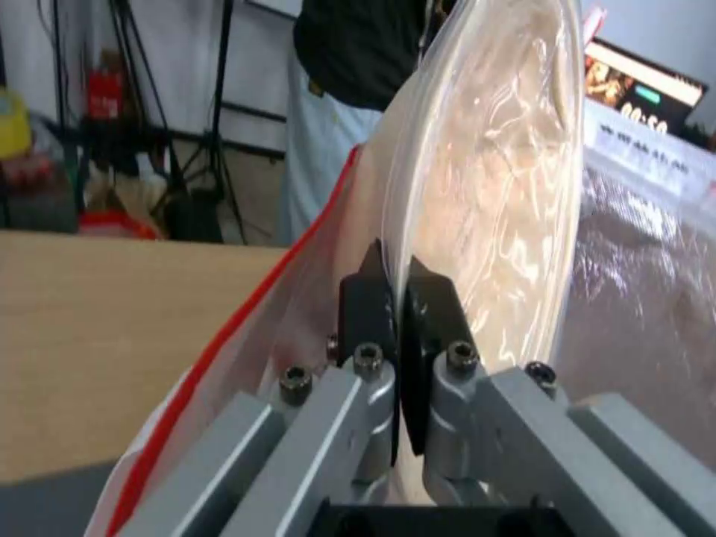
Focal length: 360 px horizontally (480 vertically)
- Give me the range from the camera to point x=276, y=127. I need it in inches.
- Point x=276, y=127 sits about 107.7 inches away.
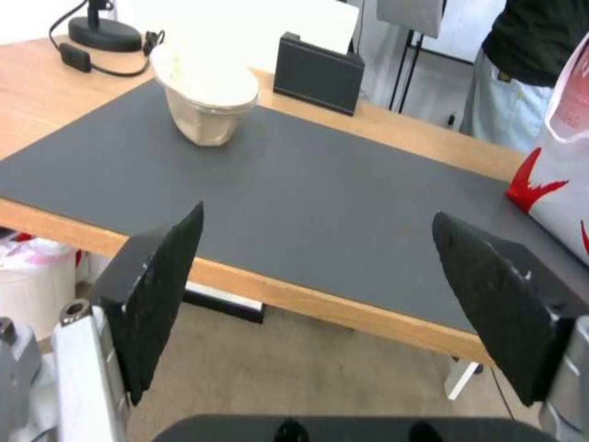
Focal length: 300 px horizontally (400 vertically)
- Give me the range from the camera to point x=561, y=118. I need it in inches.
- Point x=561, y=118 sits about 16.0 inches away.
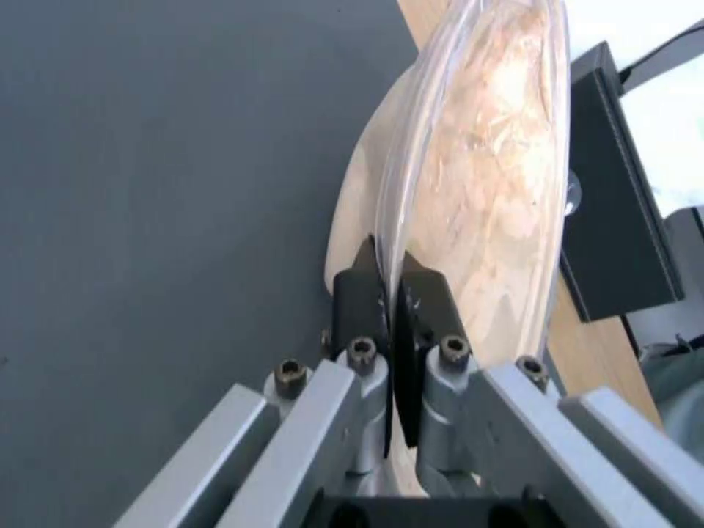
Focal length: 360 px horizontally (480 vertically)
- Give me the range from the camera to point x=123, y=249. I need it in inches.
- Point x=123, y=249 sits about 4.7 inches away.
